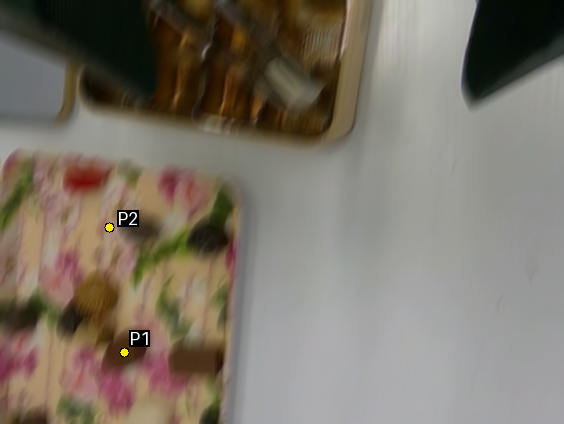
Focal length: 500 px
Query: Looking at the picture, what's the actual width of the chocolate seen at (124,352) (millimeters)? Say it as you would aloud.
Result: twenty-five millimetres
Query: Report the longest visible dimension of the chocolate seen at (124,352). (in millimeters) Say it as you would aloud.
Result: thirty-seven millimetres
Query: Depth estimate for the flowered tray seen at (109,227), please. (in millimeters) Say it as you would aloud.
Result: three hundred ninety-one millimetres
